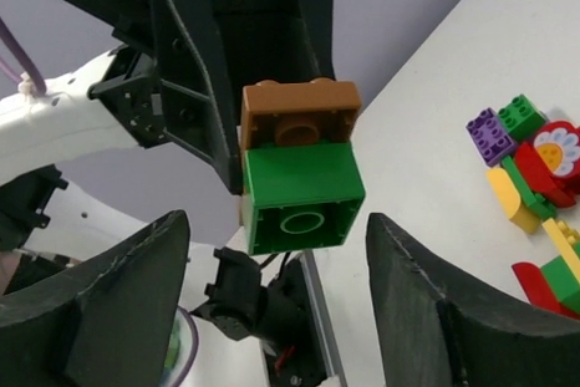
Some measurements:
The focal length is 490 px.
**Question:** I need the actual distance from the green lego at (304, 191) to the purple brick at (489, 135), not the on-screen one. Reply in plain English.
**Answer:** The segment joining the green lego at (304, 191) and the purple brick at (489, 135) has a length of 38.8 centimetres.

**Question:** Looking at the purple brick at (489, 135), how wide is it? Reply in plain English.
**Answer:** To fit around the purple brick at (489, 135), the fingers should spread 3.1 centimetres.

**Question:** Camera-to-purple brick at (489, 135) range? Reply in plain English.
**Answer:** By my estimate, the purple brick at (489, 135) is 47.3 centimetres from the camera.

